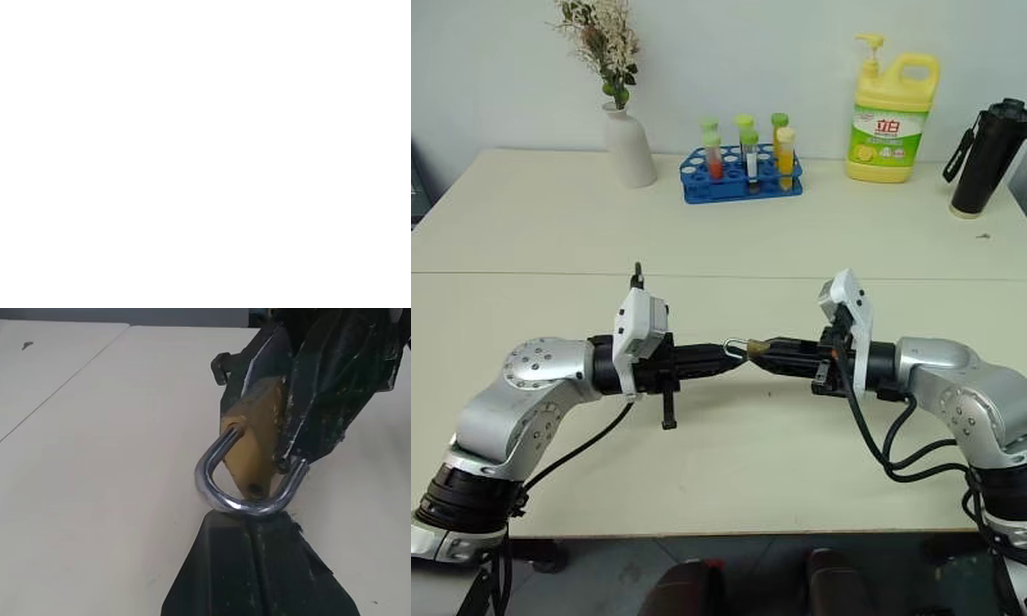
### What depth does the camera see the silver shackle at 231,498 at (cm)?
8.4 cm

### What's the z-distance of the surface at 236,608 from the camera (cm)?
6.2 cm

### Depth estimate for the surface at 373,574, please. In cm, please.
21.8 cm

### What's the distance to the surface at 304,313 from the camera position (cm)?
14.2 cm

